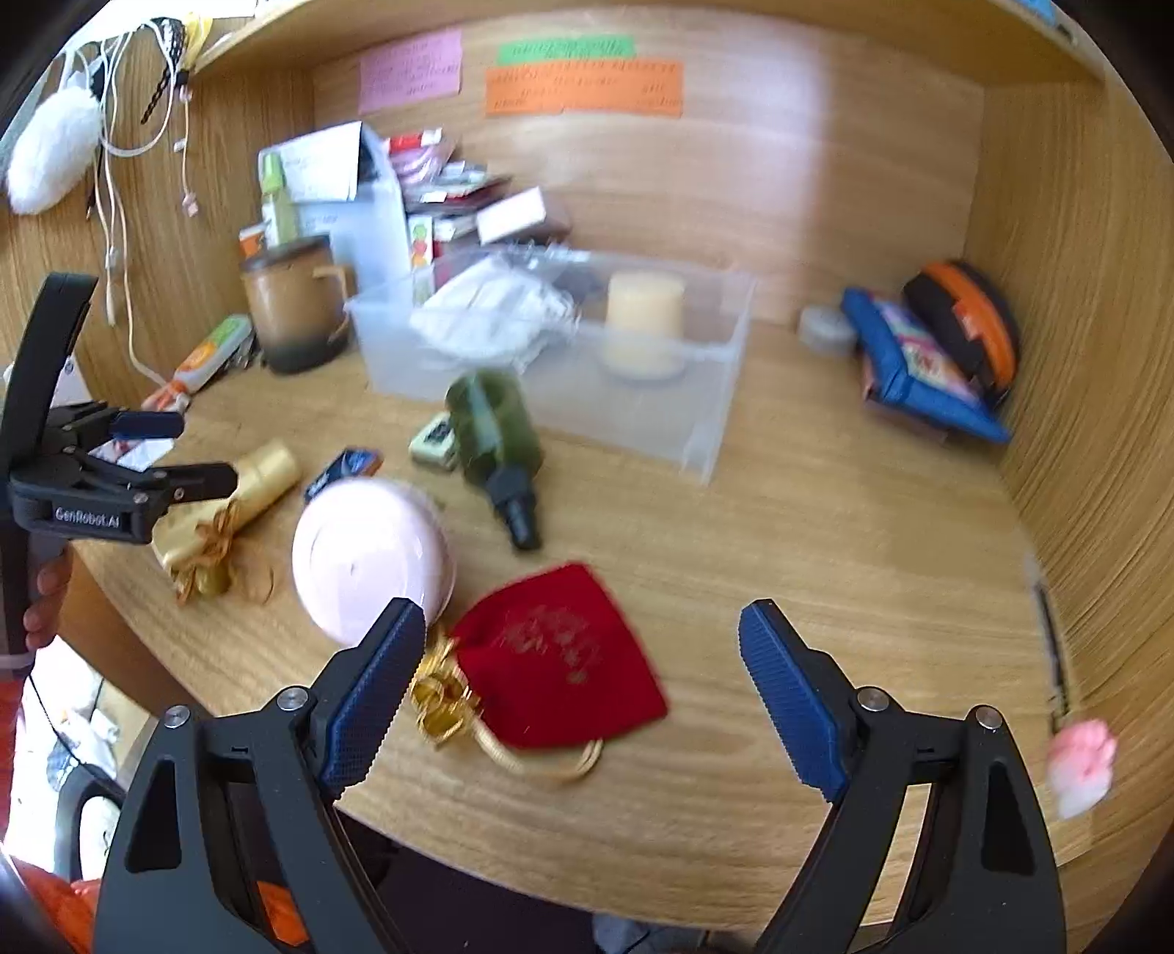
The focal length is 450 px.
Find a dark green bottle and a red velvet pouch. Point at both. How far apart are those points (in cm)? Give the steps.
Dark green bottle: pixel (496, 439), depth ~ 20.9 cm
Red velvet pouch: pixel (566, 657), depth ~ 14.6 cm
Offset in the image plane ~ 8.8 cm
Depth offset = 20.9 - 14.6 = 6.3 cm
Straight-line distance = sqrt(offset in the image plane**2 + depth offset**2) = sqrt(8.8**2 + 6.3**2) = 10.8 cm
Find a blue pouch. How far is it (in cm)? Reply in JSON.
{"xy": [916, 366], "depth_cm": 25.2}
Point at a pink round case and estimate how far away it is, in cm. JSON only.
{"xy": [371, 558], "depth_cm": 13.8}
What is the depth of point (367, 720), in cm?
7.0
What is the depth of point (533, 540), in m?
0.199
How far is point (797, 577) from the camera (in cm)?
19.3
